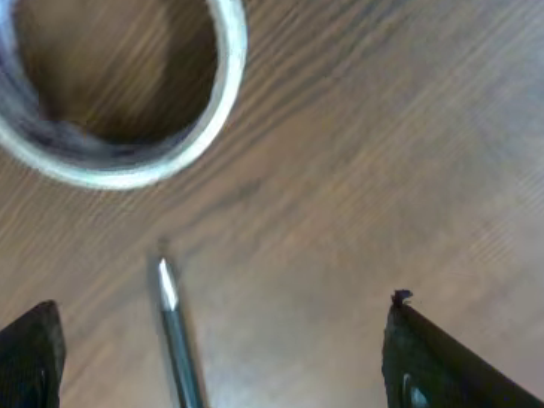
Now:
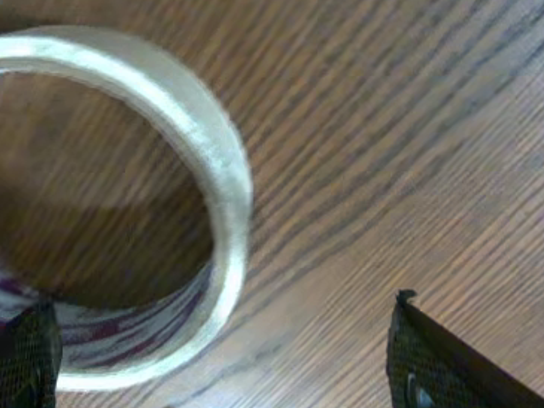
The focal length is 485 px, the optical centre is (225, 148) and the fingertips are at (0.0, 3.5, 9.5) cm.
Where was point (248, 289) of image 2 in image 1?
[237, 132]
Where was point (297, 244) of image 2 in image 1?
[278, 94]
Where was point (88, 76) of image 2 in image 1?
out of view
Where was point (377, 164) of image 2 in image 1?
[344, 29]
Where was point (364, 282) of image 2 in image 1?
[328, 130]
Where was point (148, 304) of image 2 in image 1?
[158, 140]
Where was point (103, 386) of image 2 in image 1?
[121, 182]
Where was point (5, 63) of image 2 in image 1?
out of view
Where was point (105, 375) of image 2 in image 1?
[123, 172]
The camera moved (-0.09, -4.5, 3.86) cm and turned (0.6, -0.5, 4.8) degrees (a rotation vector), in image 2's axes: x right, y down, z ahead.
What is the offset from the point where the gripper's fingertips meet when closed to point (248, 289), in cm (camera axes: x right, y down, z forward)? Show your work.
In image 1: (237, 132)
Lens distortion: small
Without the rotation = (237, 132) rotated by (-0.6, 0.5, -4.8) degrees = (240, 136)
Parallax in y = 136 - 289 = -153 px
Pixels from centre = 136 - 148 = -12 px
Depth = (focal length * move down - pixels from centre * move ahead) / parallax = (485 * (-4.5) - (-12) * 3.86) / (-153) = (-2182.5 - (-46.32)) / (-153) = -2136.18 / (-153) = 14.0 cm
Right of the camera = (x - centre x) * depth / focal length = (248 - 225) * 14.0 / 485 = 0.7 cm
Down from the camera = (y - centre y) * depth / focal length = (289 - 148) * 14.0 / 485 = 4.1 cm
From the fingertips = (right, down, depth) - fingertips = (0.7, 4.1, 14.0) - (0.0, 3.5, 9.5) = (0.7, 0.6, 4.5) cm
Between the fingers? no
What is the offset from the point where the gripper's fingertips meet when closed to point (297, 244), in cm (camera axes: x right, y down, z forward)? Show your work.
In image 1: (278, 94)
Lens distortion: small
Without the rotation = (278, 94) rotated by (-0.6, 0.5, -4.8) degrees = (278, 95)
Parallax in y = 95 - 244 = -149 px
Pixels from centre = 95 - 148 = -53 px
Depth = (focal length * move down - pixels from centre * move ahead) / parallax = (485 * (-4.5) - (-53) * 3.86) / (-149) = (-2182.5 - (-204.58)) / (-149) = -1977.92 / (-149) = 13.3 cm
Right of the camera = (x - centre x) * depth / focal length = (297 - 225) * 13.3 / 485 = 2.0 cm
Down from the camera = (y - centre y) * depth / focal length = (244 - 148) * 13.3 / 485 = 2.6 cm
From the fingertips = (right, down, depth) - fingertips = (2.0, 2.6, 13.3) - (0.0, 3.5, 9.5) = (2.0, -0.9, 3.8) cm
Between the fingers? no
